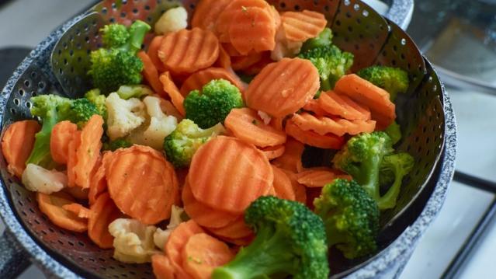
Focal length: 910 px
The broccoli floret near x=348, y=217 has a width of 1.0in.
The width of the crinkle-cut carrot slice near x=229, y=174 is 1.5in.
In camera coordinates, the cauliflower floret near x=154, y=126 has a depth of 17.5in.
